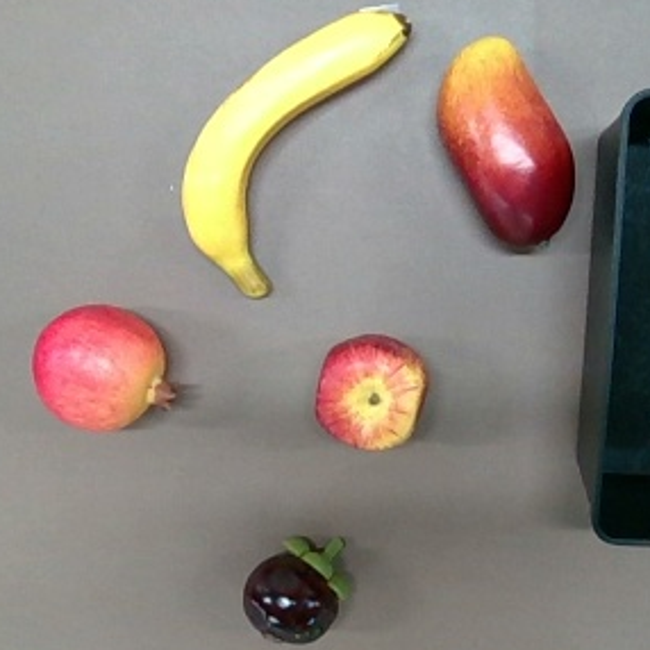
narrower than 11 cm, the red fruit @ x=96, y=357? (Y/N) Y.
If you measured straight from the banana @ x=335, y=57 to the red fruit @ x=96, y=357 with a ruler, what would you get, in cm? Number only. 22.1
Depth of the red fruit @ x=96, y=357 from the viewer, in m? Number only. 0.509
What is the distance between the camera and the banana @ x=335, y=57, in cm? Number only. 50.7
